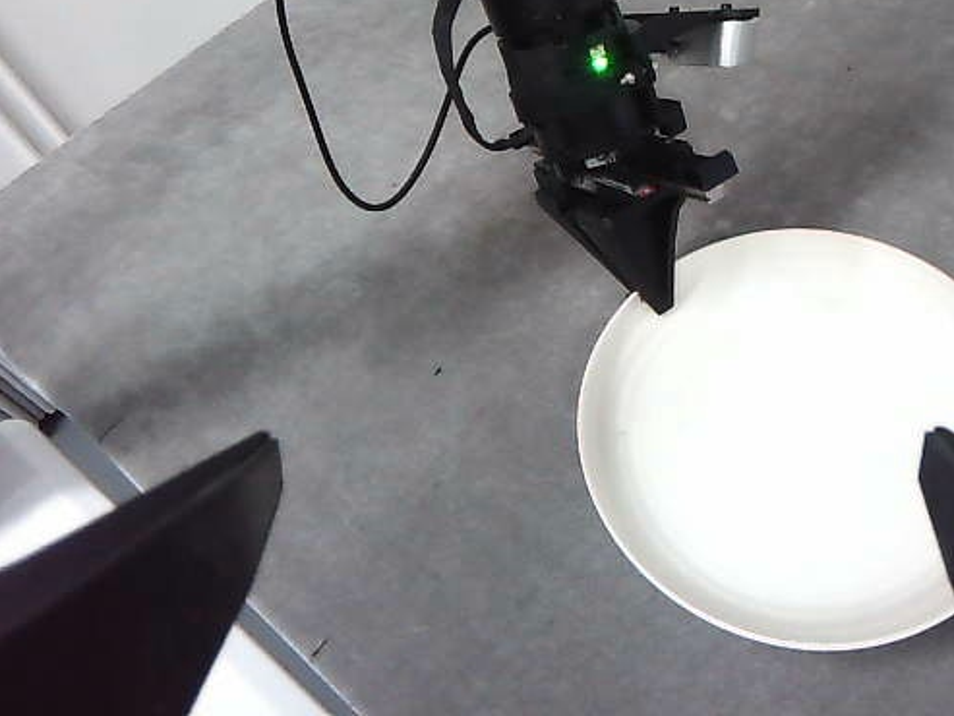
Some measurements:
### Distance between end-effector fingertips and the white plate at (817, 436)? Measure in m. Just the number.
0.331

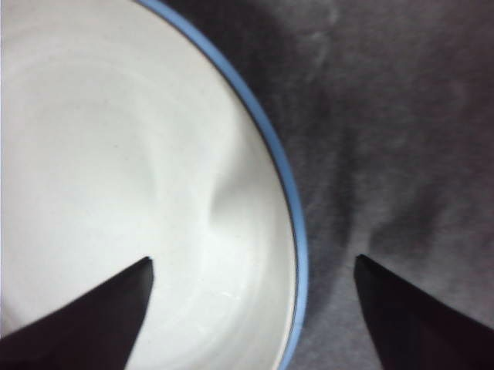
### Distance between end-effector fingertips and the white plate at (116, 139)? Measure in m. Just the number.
0.086

